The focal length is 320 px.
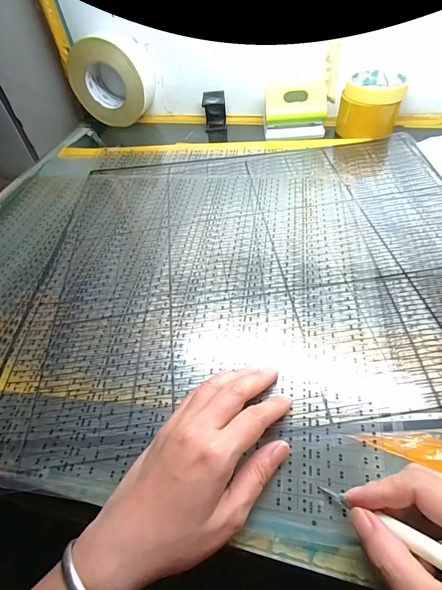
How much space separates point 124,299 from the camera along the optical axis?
1.138ft

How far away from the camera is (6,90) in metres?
0.782

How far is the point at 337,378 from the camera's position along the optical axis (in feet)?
0.880

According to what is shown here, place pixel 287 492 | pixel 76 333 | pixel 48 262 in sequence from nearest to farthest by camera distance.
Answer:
1. pixel 287 492
2. pixel 76 333
3. pixel 48 262

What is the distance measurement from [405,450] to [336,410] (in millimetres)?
51

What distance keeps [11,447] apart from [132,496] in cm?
12.6

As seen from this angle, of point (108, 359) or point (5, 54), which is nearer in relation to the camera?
point (108, 359)

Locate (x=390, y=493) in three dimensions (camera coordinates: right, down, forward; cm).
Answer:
(9.7, 11.3, 18.5)

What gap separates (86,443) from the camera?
0.258m

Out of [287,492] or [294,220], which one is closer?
[287,492]

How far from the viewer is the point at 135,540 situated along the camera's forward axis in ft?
0.602

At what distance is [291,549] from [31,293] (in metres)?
0.346

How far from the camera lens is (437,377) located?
263 mm

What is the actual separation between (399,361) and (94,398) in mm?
262

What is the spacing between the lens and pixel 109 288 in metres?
0.360

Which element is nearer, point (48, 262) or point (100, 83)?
point (48, 262)

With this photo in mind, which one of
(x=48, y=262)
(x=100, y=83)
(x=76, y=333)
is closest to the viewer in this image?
(x=76, y=333)

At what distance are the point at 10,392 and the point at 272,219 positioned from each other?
1.104ft

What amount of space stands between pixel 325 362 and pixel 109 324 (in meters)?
0.210

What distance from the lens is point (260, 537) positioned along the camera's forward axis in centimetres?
21.5

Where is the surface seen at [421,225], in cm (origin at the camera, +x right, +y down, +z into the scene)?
(23.7, -8.2, 38.4)

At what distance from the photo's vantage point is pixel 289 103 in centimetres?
53.8

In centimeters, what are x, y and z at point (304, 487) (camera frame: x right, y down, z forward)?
(5.8, 13.4, 22.5)
